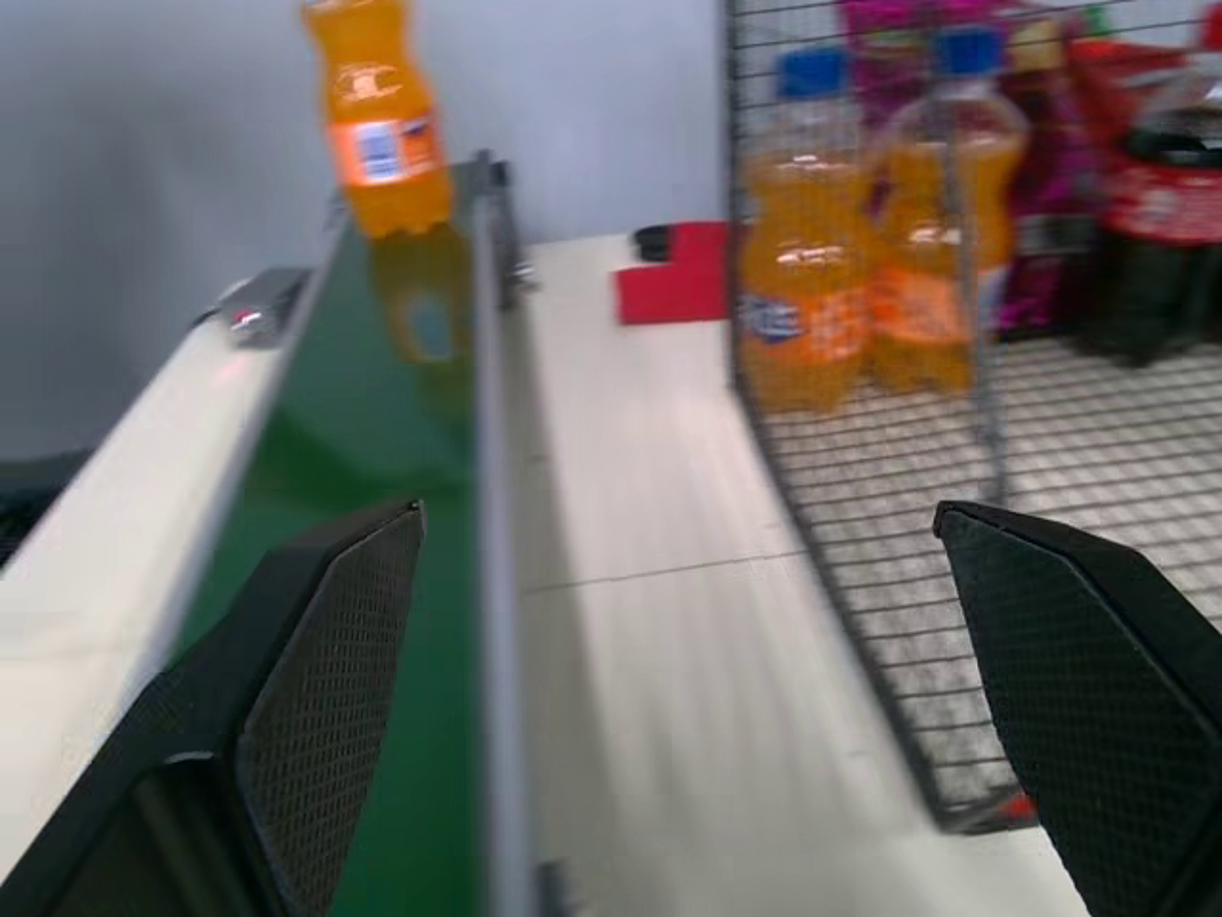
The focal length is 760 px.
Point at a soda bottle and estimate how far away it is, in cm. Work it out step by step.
Location: (965, 128)
Endpoints: (885, 206), (1007, 212)
Size in the image = sqrt((1007 - 885)**2 + (212 - 206)**2) = 122 px
True size ~ 5.4 cm
Depth = focal length * true size / size in the image = 760 * 5.4 / 122 = 33.6 cm
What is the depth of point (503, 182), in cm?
55.0
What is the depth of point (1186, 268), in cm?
34.0
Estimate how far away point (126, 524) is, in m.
0.382
